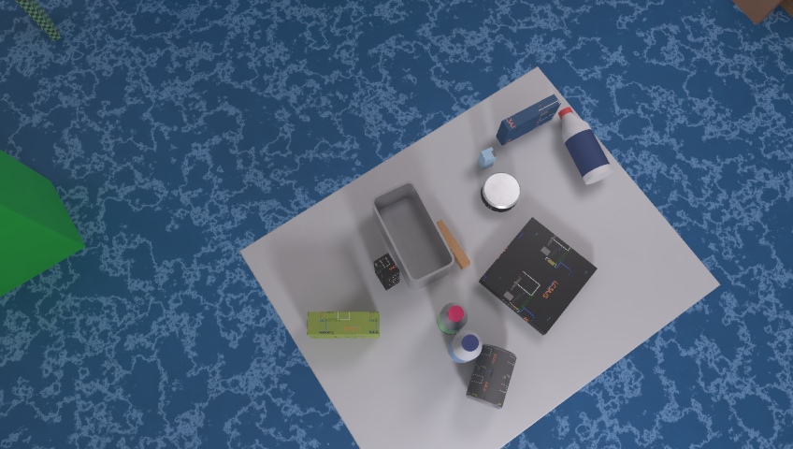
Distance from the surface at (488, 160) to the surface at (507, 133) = 0.072 m
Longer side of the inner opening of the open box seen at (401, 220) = 0.191 m
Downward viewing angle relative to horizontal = 73°
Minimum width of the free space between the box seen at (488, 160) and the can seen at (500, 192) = 0.026 m
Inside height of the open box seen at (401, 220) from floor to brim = 0.090 m
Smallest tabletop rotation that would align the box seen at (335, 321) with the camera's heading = 89°
